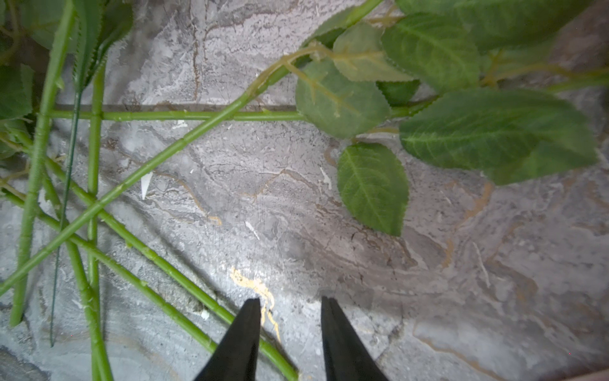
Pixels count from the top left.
Prompt: distance from camera to the spot at column 121, row 231? Give it in cm.
Response: The camera sees the spot at column 121, row 231 at a depth of 13.8 centimetres.

Prompt: distance from camera to the spot at column 213, row 226? Give it in cm.
Response: The camera sees the spot at column 213, row 226 at a depth of 14.3 centimetres.

Prompt: distance from camera to the spot at column 513, row 177? Give it in cm.
Response: The camera sees the spot at column 513, row 177 at a depth of 9.3 centimetres.

Prompt: distance from camera to the spot at column 48, row 192? Give it in cm.
Response: The camera sees the spot at column 48, row 192 at a depth of 15.6 centimetres.

Prompt: distance from camera to the spot at column 294, row 145? Give it in cm.
Response: The camera sees the spot at column 294, row 145 at a depth of 12.9 centimetres.

Prompt: distance from camera to the spot at column 265, row 325? Give it in cm.
Response: The camera sees the spot at column 265, row 325 at a depth of 13.9 centimetres.

